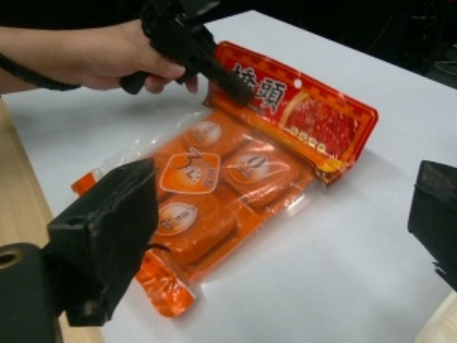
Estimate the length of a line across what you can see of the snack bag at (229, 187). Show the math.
Real span ≈ 23.8 cm
Endpoints: (152, 302), (305, 76)
Span in pixels = sqrt((305 - 152)^2 + (302 - 76)^2) = 273 px
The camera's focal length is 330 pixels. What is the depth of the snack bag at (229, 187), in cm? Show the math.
Depth = focal length * real span / span in pixels = 330 * 23.8 / 273 = 28.8 cm
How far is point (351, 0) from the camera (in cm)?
144.0
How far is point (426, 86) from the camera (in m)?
0.46
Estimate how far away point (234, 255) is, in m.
0.26
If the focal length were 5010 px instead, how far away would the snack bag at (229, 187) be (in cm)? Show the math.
Depth = focal length * real span / span in pixels = 5010 * 23.8 / 273 = 436.8 cm
